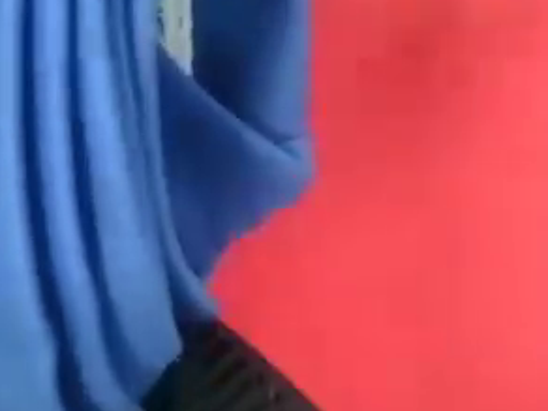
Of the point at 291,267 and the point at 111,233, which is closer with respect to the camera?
the point at 111,233

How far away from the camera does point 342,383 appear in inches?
9.50

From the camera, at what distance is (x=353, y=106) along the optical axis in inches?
9.09

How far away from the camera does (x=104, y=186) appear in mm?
102

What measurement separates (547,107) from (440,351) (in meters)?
0.071

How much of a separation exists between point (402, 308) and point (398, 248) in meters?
0.017

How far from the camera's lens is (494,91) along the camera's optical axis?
0.774ft

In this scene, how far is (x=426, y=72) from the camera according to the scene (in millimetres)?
232

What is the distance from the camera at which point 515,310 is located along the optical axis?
0.245 m

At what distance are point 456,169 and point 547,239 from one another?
0.101ft

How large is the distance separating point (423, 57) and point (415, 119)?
0.016m

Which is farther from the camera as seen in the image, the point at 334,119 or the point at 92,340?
the point at 334,119

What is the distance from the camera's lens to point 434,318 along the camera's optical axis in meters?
0.242

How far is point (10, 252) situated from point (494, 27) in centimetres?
17.0

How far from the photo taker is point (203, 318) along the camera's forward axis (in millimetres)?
125

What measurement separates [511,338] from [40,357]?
17.3 cm

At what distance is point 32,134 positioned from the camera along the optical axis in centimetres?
9.8

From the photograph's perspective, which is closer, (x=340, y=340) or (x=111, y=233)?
(x=111, y=233)

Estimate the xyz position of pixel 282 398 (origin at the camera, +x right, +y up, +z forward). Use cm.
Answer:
(0.1, -2.4, 10.8)

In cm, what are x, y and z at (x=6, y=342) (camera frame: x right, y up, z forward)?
(-3.2, -1.7, 10.1)

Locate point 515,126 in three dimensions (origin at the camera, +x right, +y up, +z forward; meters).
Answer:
(0.062, 0.021, 0.238)
